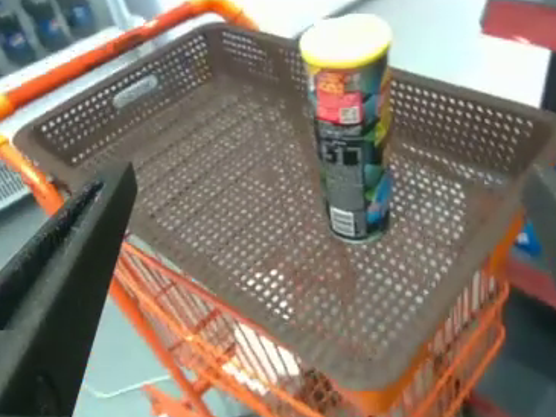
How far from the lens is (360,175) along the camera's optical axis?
17.35 inches

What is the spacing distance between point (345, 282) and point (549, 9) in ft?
1.275

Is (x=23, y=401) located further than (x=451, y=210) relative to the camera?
No

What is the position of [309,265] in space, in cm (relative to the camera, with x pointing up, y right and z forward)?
(-5.7, 3.2, 49.7)

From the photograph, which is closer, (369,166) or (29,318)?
(29,318)

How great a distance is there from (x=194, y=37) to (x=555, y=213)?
0.662 metres

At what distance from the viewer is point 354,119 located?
394 millimetres

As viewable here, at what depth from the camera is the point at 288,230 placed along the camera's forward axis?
53.2 centimetres

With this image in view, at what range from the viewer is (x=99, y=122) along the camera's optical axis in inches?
25.81

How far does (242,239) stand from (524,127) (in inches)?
12.28

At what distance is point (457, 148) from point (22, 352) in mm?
544

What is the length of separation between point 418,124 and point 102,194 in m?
0.511

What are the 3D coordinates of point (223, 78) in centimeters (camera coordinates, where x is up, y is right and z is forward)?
(19.6, -8.2, 74.4)

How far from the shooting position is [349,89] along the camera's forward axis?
37.2cm

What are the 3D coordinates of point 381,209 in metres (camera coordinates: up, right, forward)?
(0.000, 0.101, 0.483)

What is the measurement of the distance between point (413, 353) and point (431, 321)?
3.0cm

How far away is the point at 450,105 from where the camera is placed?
537 mm

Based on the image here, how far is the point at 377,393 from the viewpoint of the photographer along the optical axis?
370mm

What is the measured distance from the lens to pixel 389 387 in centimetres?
37.1

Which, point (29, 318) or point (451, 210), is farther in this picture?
point (451, 210)

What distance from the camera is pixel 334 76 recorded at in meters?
0.366
